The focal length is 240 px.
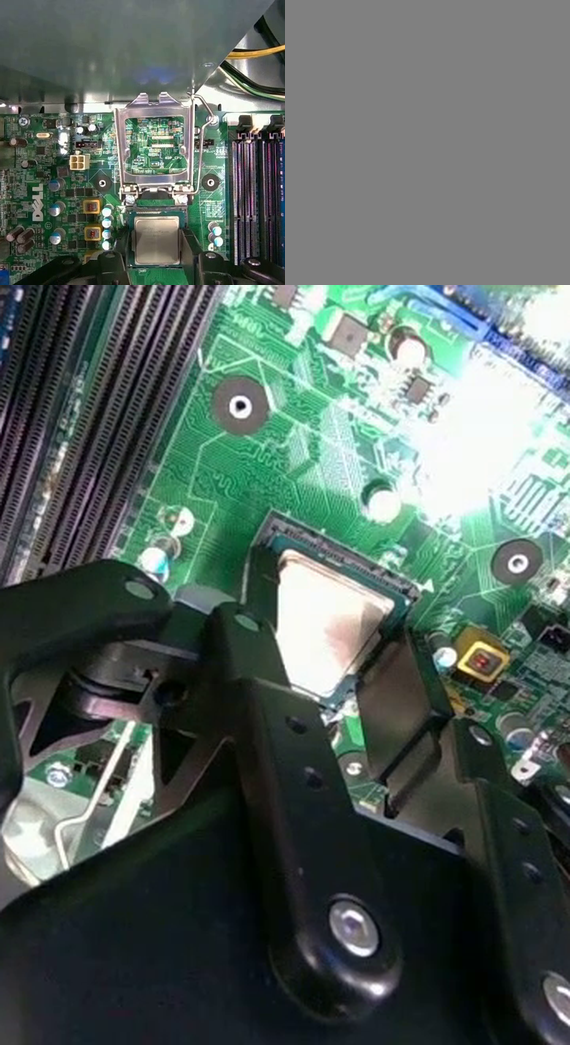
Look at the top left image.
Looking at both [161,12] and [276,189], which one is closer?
[161,12]

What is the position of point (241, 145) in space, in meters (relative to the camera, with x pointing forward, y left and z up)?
(0.158, -0.067, -0.002)

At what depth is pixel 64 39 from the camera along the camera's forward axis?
7.5 centimetres

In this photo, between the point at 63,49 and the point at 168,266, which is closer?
the point at 63,49

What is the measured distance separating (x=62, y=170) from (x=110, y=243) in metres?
0.061

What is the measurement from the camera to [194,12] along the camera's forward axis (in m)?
0.061

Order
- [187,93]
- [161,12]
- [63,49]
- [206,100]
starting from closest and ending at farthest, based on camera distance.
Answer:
1. [161,12]
2. [63,49]
3. [187,93]
4. [206,100]

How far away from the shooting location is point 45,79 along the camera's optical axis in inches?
4.58

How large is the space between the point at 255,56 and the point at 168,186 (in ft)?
0.312

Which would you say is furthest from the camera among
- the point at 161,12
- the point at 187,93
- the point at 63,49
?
the point at 187,93

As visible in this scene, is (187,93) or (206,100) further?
(206,100)

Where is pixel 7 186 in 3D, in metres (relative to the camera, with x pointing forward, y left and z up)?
(0.167, 0.097, -0.032)

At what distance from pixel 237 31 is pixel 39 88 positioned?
0.108 meters

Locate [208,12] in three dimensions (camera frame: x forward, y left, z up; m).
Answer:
(0.061, -0.017, 0.034)

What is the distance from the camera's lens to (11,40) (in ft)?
0.248

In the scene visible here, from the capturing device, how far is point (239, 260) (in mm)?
157

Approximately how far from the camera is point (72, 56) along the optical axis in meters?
0.089

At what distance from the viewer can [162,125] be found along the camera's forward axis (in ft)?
0.544

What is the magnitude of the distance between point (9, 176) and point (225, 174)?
0.504 ft

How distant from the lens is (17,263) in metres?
0.165

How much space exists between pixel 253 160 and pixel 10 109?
0.590 feet

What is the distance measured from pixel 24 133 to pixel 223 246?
16.2 centimetres

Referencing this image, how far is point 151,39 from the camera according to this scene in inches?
2.99
